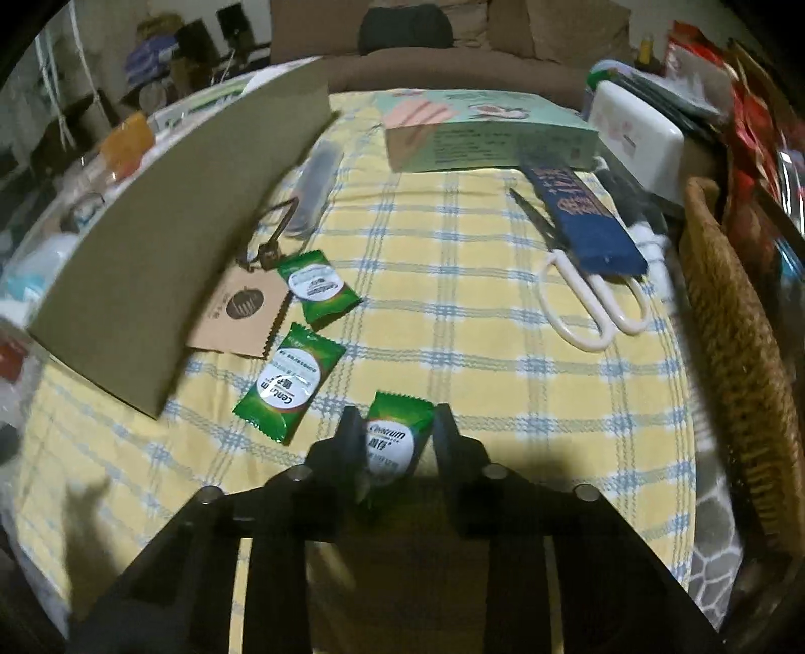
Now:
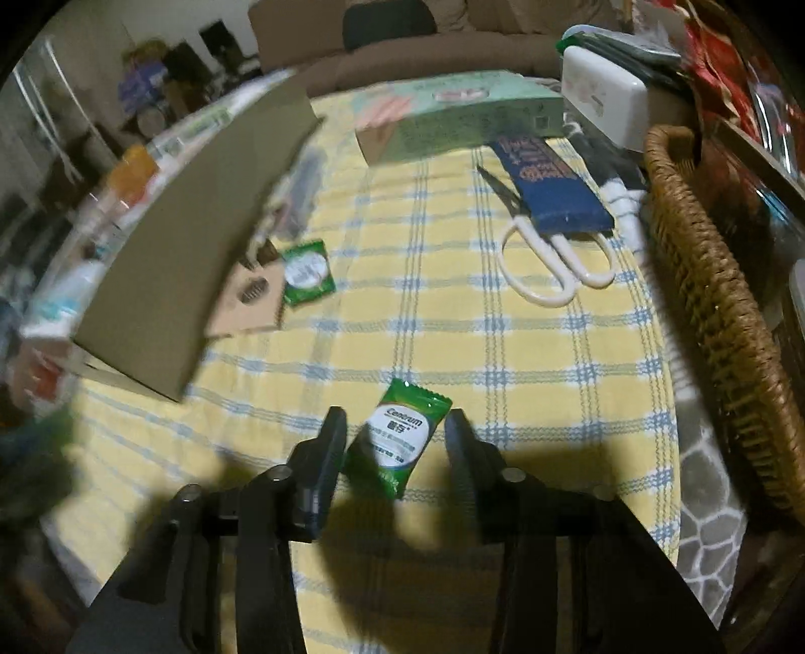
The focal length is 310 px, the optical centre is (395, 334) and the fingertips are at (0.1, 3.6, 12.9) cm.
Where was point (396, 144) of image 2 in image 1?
[425, 151]
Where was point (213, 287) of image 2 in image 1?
[204, 284]
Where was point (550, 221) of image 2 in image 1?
[592, 260]
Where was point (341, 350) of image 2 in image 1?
[361, 381]
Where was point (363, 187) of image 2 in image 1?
[385, 193]
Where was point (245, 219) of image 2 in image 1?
[247, 210]
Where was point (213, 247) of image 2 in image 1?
[207, 238]
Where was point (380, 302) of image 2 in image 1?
[409, 328]
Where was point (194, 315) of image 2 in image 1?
[179, 317]
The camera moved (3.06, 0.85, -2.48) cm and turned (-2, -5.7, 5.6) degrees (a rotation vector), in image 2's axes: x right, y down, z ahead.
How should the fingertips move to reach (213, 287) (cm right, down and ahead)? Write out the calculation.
Match in image 1: (204, 284)
Lens distortion: noticeable, but triangulation still works here
Corrected for the turn = (204, 284) rotated by (2, 5.7, -5.6) degrees = (239, 292)
Parallax in x = 239 - 213 = 26 px
Pixels from centre = 239 - 395 = -156 px
Depth = (focal length * move right - pixels from centre * move ahead) / parallax = (310 * 3.06 - (-156) * (-2.48)) / 26 = (948.6 - 386.88) / 26 = 561.72 / 26 = 21.6 cm
Right of the camera ≈ -14.5 cm
Down from the camera ≈ -3.8 cm
Offset = (right, down, depth) - fingertips = (-14.5, -3.8, 21.6) - (0.1, 3.6, 12.9) = (-14.6, -7.4, 8.7) cm
Between the fingers? no
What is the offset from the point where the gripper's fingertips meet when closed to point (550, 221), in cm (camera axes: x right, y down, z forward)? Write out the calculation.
Match in image 1: (592, 260)
Lens distortion: too large to triangulate
Depth by eye ≈ 16.5 cm
Right of the camera ≈ 9.6 cm
Down from the camera ≈ -7.0 cm
Offset = (right, down, depth) - fingertips = (9.6, -7.0, 16.5) - (0.1, 3.6, 12.9) = (9.5, -10.6, 3.6) cm
Between the fingers? no
